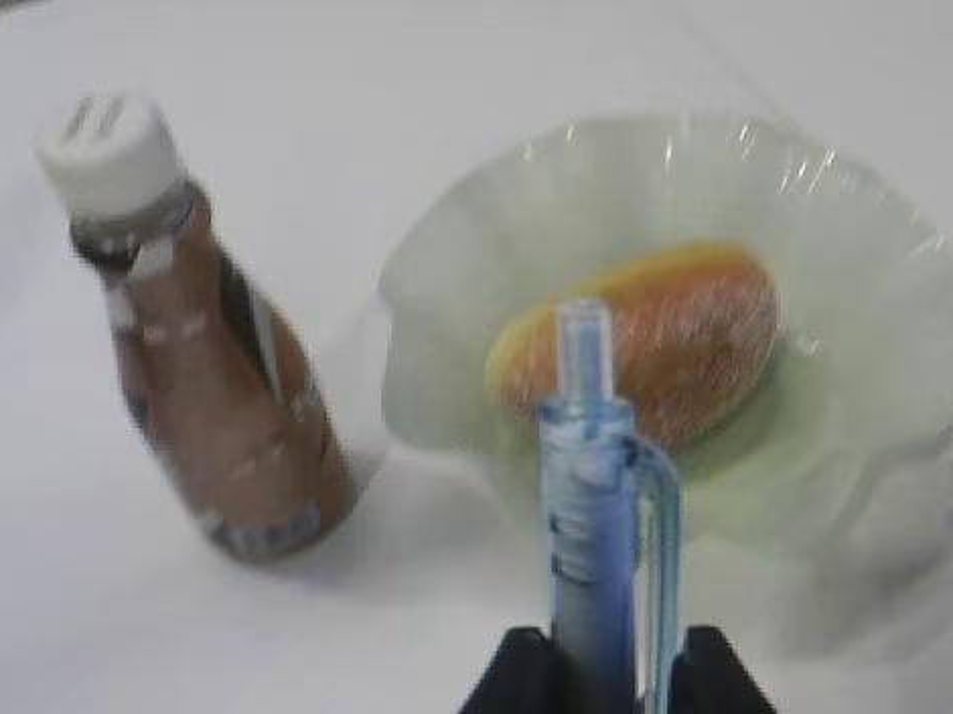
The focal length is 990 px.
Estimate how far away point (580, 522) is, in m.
0.110
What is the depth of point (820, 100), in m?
0.534
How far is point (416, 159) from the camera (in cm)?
52.2
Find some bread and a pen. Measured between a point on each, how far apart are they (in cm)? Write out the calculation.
Bread: pixel (696, 309), depth ≈ 35.5 cm
Pen: pixel (597, 467), depth ≈ 10.9 cm
Offset across the image ≈ 6.0 cm
Depth offset = 35.5 - 10.9 = 24.6 cm
Total distance = √(offset across the image² + depth offset²) = √(6.0² + 24.6²) = 25.3 cm
